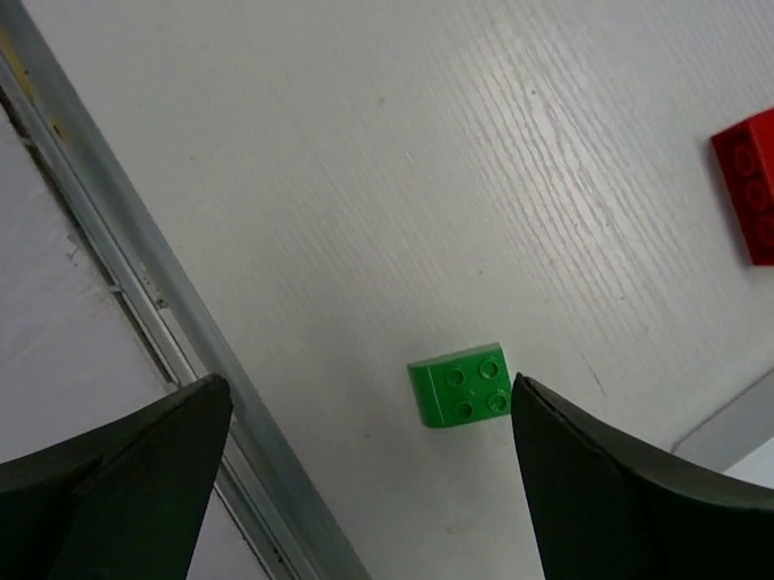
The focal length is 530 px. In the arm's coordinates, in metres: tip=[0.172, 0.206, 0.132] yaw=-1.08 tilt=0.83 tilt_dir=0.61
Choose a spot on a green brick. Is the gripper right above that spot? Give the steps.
Green brick: pixel (461, 388)
Spot straight below the gripper: (409, 346)
Error right in the picture ≈ 0.026 m
Error up in the picture ≈ -0.017 m
Picture right, in the arm's axes = (cos(yaw), sin(yaw)) = (cos(-1.08), sin(-1.08)) = (0.471, -0.882)
Picture up, in the arm's axes = (-sin(yaw), cos(yaw)) = (0.882, 0.471)
Move = error right × picture right + error up × picture up = 0.026 × (0.471, -0.882) + (-0.017) × (0.882, 0.471) = (-0.003, -0.031) m
New position = tip + move = (0.172, 0.206) + (-0.003, -0.031) = (0.169, 0.175) m
Distance to move = √((-0.003)² + (-0.031)²) = 0.031 m
Lined up (within 0.02 m)? 0.031 ≥ 0.02, so no
